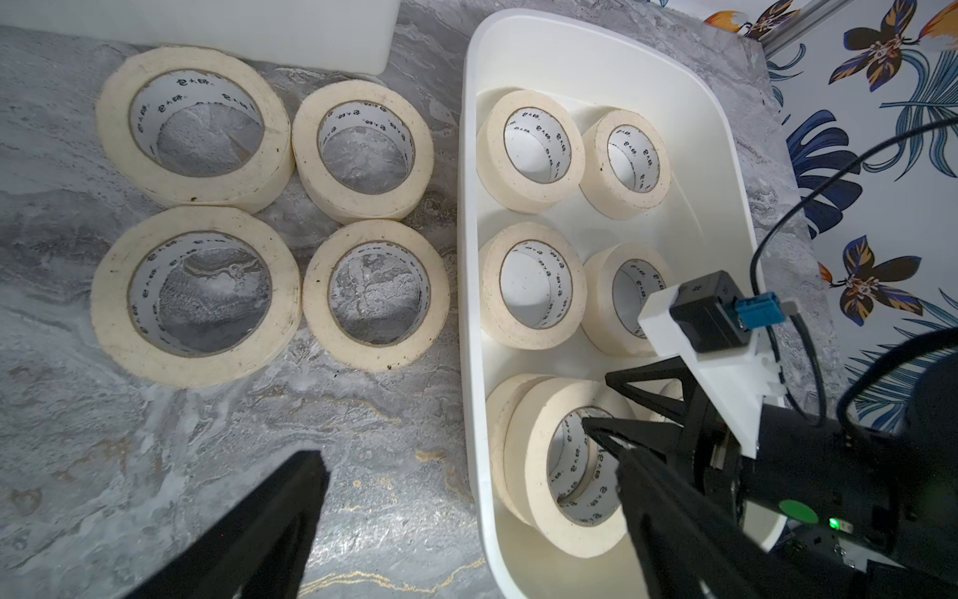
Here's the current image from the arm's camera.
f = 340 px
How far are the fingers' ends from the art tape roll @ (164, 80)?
~0.325 metres

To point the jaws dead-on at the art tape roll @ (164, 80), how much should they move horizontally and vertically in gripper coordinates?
left 0.222 metres; up 0.100 metres

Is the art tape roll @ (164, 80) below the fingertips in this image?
no

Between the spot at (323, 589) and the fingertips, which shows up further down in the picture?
the spot at (323, 589)

